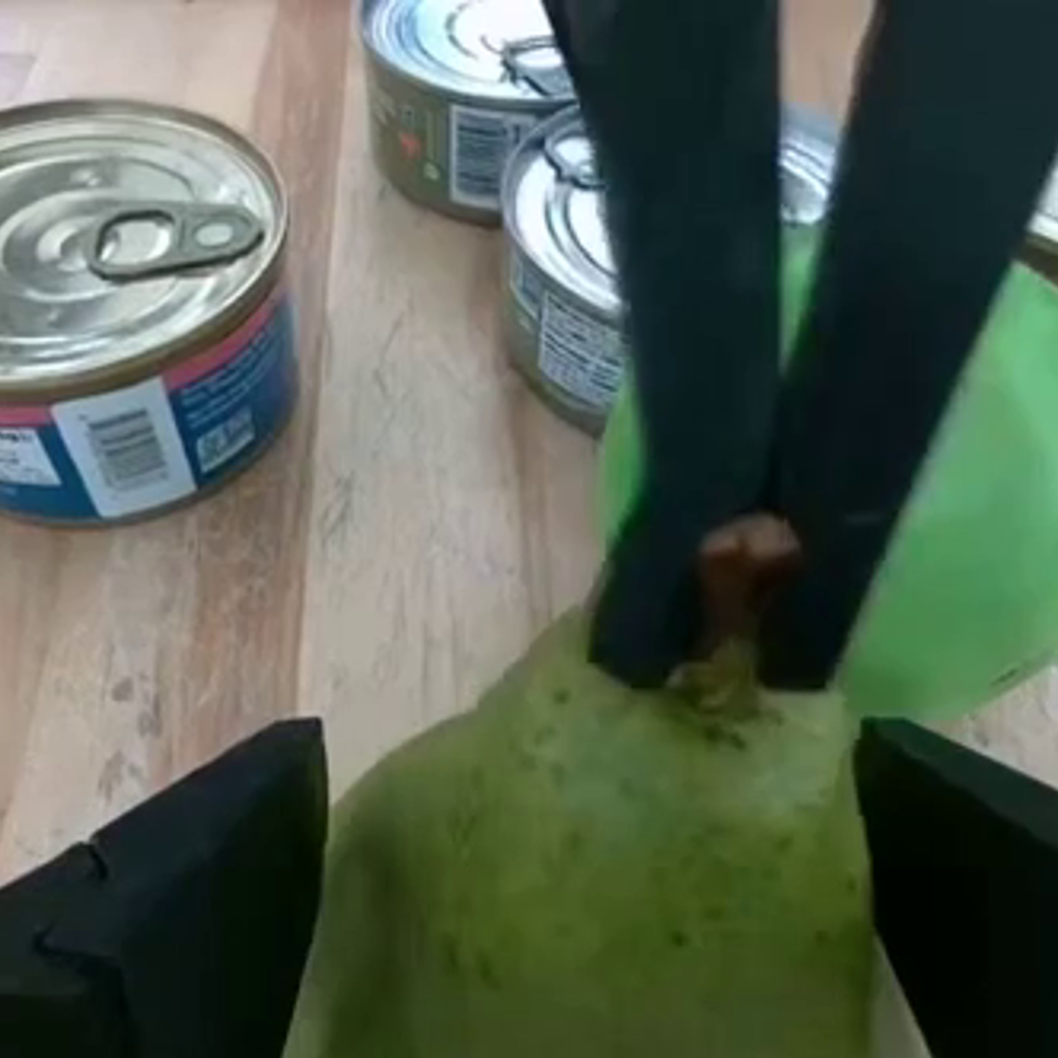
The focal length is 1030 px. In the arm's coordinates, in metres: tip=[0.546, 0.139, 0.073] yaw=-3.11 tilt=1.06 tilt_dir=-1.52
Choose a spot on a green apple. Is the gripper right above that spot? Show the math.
Green apple: pixel (1024, 479)
Spot straight below the gripper: (581, 749)
Error right in the image ≈ 0.059 m
Error up in the image ≈ 0.038 m
Image right, in the arm's axes = (cos(yaw), sin(yaw)) = (cos(-3.11), sin(-3.11)) = (-1.000, -0.032)
Image up, in the arm's axes = (-sin(yaw), cos(yaw)) = (0.032, -1.000)
Move = error right × image right + error up × image up = 0.059 × (-1.000, -0.032) + 0.038 × (0.032, -1.000) = (-0.058, -0.040) m
Target = tip + move = (0.546, 0.139) + (-0.058, -0.040) = (0.488, 0.099) m
Distance to move = √((-0.058)² + (-0.040)²) = 0.070 m
Lined up (within 0.02 m)? 0.070 ≥ 0.02, so no
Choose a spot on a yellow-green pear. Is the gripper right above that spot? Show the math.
Yellow-green pear: pixel (572, 925)
Spot straight below the gripper: (581, 749)
Error right in the image ≈ -0.003 m
Error up in the image ≈ -0.023 m
Image right, in the arm's axes = (cos(yaw), sin(yaw)) = (cos(-3.11), sin(-3.11)) = (-1.000, -0.032)
Image up, in the arm's axes = (-sin(yaw), cos(yaw)) = (0.032, -1.000)
Move = error right × image right + error up × image up = -0.003 × (-1.000, -0.032) + (-0.023) × (0.032, -1.000) = (0.002, 0.023) m
Target = tip + move = (0.546, 0.139) + (0.002, 0.023) = (0.548, 0.162) m
Distance to move = √(0.002² + 0.023²) = 0.023 m
Lined up (within 0.02 m)? 0.023 ≥ 0.02, so no
